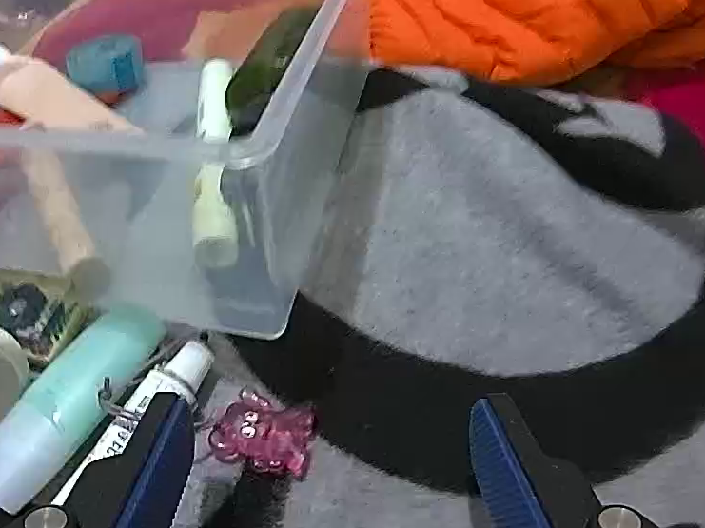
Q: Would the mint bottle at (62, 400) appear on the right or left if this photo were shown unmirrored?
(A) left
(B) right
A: A
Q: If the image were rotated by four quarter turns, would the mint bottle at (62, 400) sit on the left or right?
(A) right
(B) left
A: B
